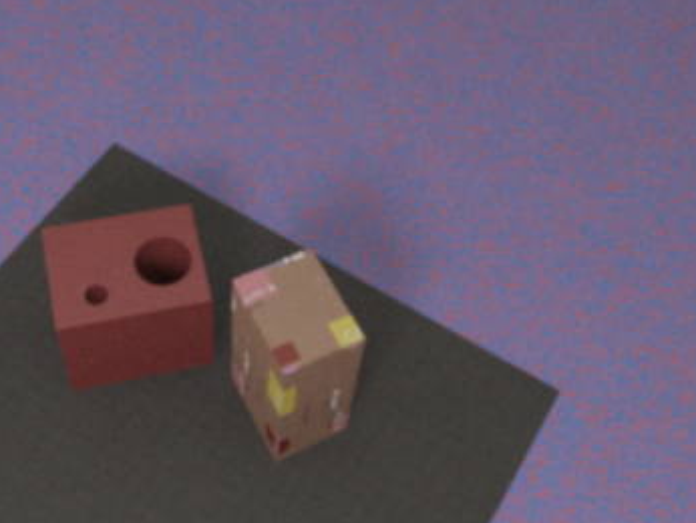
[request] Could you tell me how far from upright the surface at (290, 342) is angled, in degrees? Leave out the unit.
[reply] 90
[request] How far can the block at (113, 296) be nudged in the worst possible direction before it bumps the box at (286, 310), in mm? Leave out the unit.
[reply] 14
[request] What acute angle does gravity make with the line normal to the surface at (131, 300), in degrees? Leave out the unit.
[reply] 0
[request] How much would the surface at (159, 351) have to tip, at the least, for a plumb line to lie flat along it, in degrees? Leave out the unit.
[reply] 0
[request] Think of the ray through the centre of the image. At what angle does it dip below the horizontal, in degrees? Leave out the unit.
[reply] 58
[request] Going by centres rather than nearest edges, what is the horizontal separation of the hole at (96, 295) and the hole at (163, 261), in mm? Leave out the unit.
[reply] 38
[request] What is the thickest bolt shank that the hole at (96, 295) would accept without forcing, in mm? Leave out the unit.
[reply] 12
